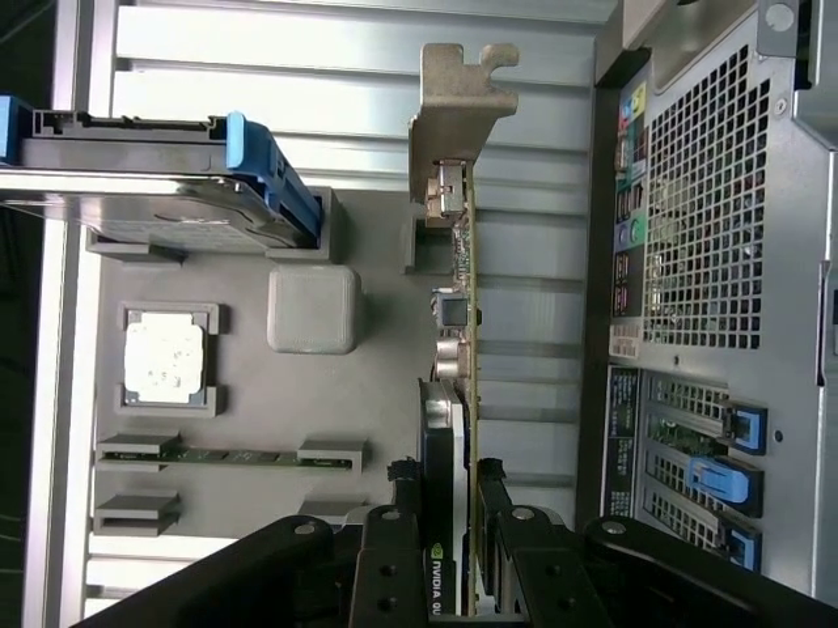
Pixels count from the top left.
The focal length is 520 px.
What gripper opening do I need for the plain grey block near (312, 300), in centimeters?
approx. 2.8 centimeters
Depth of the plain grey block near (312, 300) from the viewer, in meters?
approx. 0.164 meters
